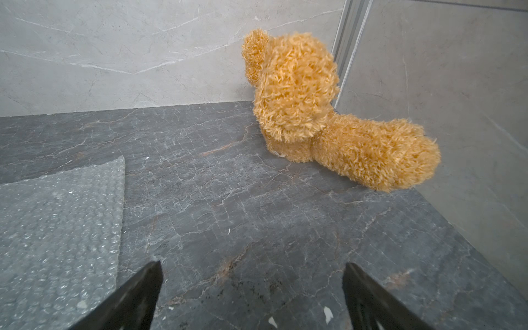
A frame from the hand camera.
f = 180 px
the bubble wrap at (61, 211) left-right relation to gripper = left
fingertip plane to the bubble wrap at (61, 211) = 0.106 metres
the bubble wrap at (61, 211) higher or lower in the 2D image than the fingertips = higher
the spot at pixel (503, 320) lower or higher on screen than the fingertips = lower
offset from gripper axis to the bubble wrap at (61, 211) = left: 0.227 metres / down: 0.053 metres
